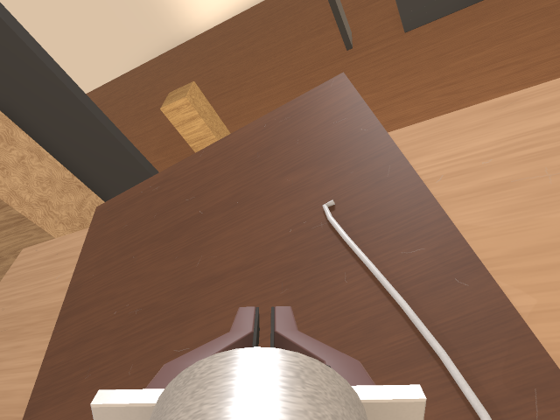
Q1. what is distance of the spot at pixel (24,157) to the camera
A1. about 51.5in

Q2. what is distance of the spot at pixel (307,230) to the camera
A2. about 10.1in

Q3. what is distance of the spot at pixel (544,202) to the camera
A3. about 7.5in

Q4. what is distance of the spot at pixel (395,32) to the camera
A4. about 92.1in

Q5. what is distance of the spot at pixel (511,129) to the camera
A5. about 9.1in

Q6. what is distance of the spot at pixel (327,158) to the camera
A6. about 11.7in

